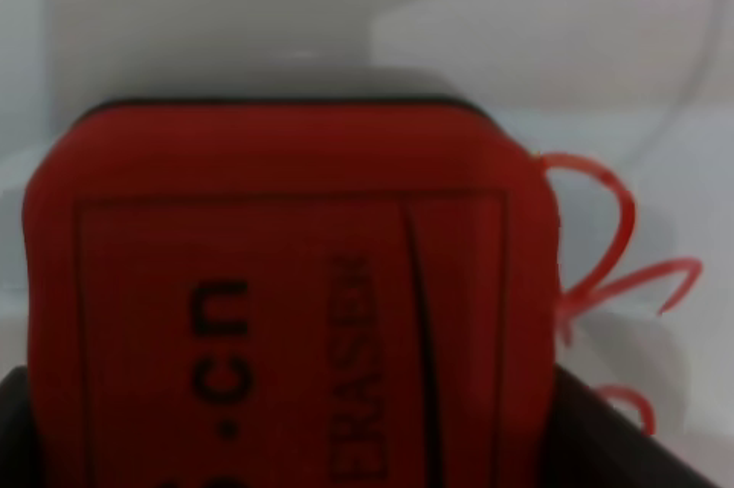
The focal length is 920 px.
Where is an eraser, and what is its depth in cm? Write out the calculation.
Location: (293, 290)
Edge pixels: (29, 316), (556, 316)
Apparent size = 556 - 29 = 527 px
Actual size: about 5.1 cm
Distance from the camera = focal length * actual size / apparent size = 920 * 5.1 / 527 = 8.9 cm
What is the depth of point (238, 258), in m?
0.089
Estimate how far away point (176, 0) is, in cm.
10.3
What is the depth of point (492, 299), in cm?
9.0
